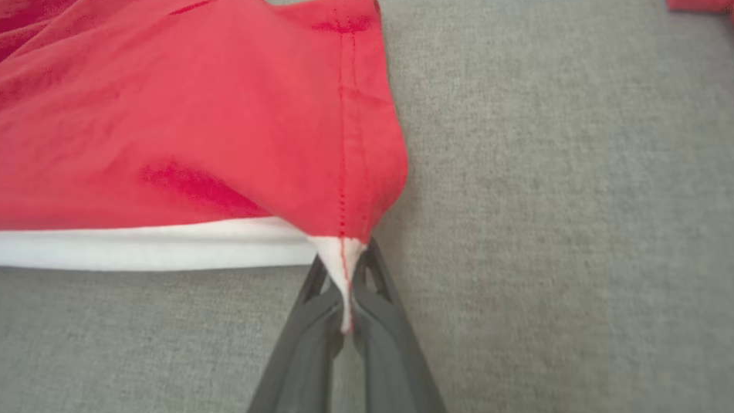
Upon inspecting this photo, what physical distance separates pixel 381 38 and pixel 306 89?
0.163 feet

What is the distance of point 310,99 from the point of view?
146 millimetres

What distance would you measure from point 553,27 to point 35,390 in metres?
0.241

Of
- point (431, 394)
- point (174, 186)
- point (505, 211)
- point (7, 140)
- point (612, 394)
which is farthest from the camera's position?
point (7, 140)

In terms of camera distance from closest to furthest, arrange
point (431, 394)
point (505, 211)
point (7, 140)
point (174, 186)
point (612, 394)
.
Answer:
point (431, 394)
point (612, 394)
point (505, 211)
point (174, 186)
point (7, 140)

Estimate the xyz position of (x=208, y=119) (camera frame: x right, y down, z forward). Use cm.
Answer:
(-6.7, -3.7, 16.3)

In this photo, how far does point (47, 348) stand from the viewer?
0.441 ft

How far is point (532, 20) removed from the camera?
0.162 m

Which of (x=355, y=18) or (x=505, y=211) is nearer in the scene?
(x=505, y=211)

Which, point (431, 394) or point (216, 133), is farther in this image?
point (216, 133)

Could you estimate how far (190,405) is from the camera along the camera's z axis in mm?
112

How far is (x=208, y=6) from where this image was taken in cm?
22.3

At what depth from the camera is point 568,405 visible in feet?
0.296

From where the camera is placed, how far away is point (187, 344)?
0.400 feet

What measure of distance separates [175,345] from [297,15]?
0.157 m

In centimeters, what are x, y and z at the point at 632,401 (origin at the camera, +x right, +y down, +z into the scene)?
(6.4, 4.7, 8.7)

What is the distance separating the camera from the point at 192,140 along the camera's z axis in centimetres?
15.6

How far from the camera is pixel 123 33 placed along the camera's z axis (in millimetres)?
224

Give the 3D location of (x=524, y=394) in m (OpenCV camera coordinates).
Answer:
(0.040, 0.048, 0.093)

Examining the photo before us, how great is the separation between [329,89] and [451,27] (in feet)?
0.207

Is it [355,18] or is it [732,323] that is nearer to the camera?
[732,323]

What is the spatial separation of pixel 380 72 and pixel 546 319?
0.114m

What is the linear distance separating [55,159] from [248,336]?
5.34 inches
